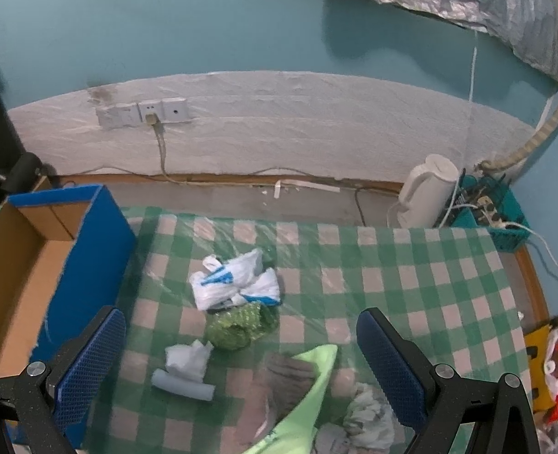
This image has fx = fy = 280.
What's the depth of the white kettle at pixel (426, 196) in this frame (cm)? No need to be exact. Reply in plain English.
The range from the camera to the white kettle at pixel (426, 196) is 78 centimetres.
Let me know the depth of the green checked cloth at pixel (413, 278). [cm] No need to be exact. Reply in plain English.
Relative to the camera, the green checked cloth at pixel (413, 278) sits at a depth of 38 centimetres.
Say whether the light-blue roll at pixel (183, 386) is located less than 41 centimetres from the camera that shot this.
Yes
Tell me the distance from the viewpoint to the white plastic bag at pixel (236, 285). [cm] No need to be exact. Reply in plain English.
The z-distance from the camera to the white plastic bag at pixel (236, 285) is 31 centimetres.
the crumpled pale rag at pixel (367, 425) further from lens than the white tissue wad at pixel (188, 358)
No
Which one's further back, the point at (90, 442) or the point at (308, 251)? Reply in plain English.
Given the point at (90, 442) and the point at (308, 251), the farther one from the lens is the point at (308, 251).
